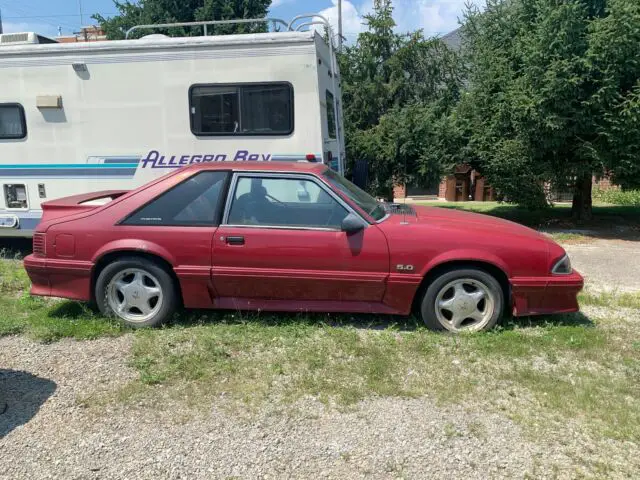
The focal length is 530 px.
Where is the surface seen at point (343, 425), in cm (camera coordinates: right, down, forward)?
(14, 111, 319)

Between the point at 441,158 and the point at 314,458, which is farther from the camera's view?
the point at 441,158

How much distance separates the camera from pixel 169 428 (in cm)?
317

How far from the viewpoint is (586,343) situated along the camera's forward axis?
4.34 meters

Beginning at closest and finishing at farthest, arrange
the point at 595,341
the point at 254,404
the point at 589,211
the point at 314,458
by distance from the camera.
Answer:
the point at 314,458, the point at 254,404, the point at 595,341, the point at 589,211

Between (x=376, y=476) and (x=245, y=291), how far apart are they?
86.9 inches

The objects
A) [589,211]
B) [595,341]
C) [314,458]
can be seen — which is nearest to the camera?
[314,458]

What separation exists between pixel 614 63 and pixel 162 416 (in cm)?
913

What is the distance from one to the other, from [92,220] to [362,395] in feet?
9.15

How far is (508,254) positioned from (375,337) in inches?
50.9

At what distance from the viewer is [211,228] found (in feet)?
14.9

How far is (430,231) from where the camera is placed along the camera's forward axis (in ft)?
14.6

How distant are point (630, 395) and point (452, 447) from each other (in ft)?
4.71

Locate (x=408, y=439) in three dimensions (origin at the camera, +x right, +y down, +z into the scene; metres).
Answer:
(0.51, 1.14, 3.05)

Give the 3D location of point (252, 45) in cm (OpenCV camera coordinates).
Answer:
(-85, -246, 673)

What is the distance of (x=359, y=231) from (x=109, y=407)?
226 cm

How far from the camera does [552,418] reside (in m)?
3.24

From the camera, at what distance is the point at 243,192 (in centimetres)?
464

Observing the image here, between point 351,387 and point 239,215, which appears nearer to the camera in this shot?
point 351,387

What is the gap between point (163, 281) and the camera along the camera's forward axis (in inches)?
180

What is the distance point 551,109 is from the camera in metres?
9.45

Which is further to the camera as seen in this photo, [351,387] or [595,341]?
[595,341]

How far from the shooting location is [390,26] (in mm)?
13500
